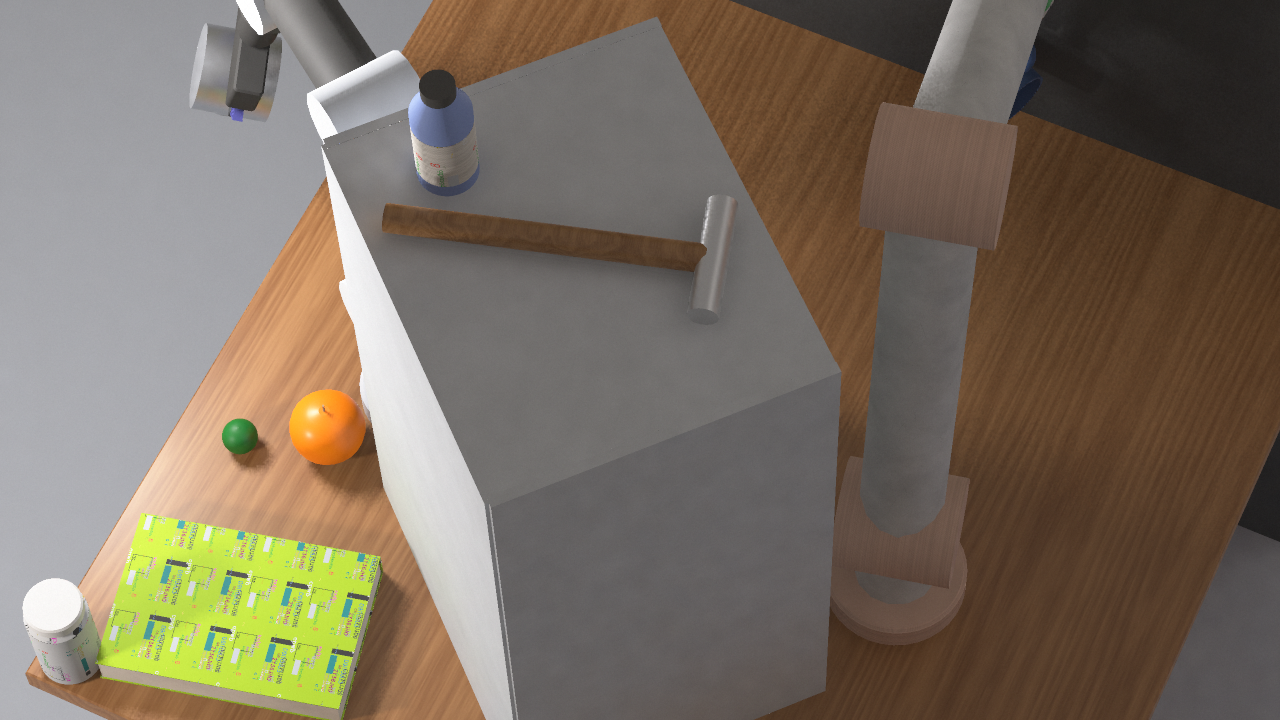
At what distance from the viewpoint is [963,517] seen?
140.32 inches

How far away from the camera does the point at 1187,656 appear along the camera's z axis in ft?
14.31

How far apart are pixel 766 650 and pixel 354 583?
433mm

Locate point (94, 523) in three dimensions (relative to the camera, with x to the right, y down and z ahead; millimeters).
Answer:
(-656, 197, 4481)

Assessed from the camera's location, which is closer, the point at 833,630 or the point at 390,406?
the point at 390,406

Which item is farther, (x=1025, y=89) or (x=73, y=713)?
(x=73, y=713)

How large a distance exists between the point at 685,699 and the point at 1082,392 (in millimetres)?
564

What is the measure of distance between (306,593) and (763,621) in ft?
1.61

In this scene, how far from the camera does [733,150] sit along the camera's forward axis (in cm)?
389.7

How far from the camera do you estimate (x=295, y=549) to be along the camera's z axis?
3.64m

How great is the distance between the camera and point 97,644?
3593 millimetres

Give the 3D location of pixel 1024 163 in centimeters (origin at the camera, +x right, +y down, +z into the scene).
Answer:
(40.1, -20.5, 388.1)

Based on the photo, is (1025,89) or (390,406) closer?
(390,406)

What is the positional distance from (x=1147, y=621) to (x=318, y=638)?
31.68 inches

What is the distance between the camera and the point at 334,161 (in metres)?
3.15

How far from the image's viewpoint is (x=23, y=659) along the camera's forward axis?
439.6cm

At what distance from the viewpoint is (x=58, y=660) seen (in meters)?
3.56
